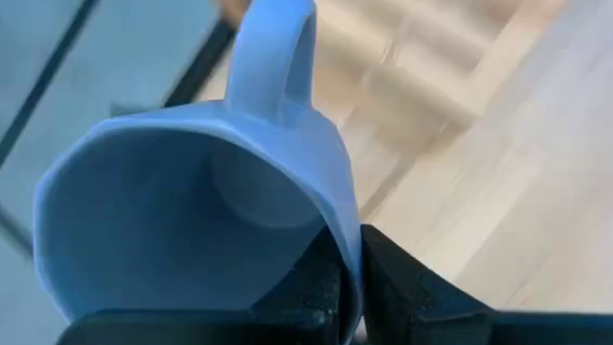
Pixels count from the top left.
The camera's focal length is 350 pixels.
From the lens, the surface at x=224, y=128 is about 3.0 inches away.
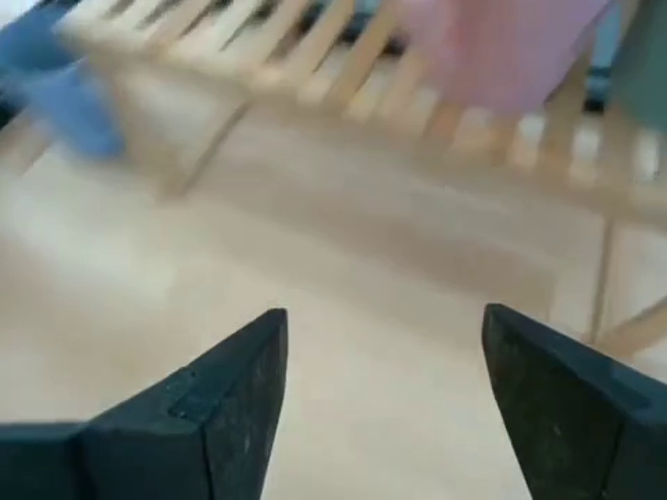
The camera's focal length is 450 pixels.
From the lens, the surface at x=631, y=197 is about 7.5 inches away.
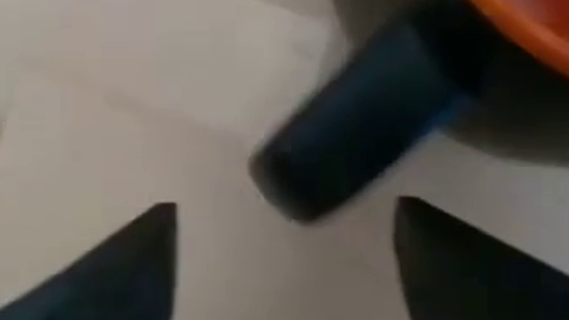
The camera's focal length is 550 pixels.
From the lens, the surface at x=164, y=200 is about 7.4 inches away.
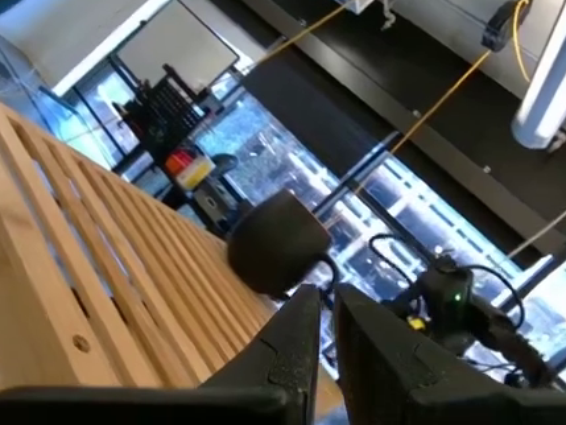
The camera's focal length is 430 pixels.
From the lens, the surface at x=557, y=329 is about 113.6 inches away.
